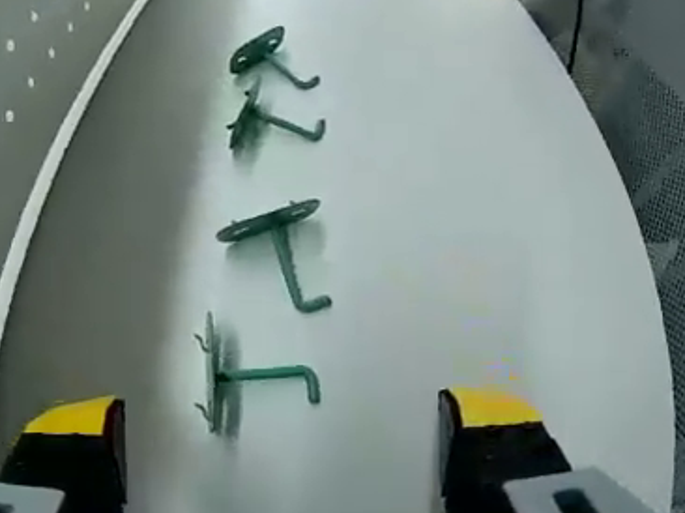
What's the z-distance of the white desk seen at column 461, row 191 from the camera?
The camera is 194 mm from the white desk seen at column 461, row 191.
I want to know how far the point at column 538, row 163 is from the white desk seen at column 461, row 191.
It's about 63 mm.
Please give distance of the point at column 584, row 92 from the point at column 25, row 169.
Best guess: 383 mm.
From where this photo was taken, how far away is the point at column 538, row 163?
211 mm, roughly.
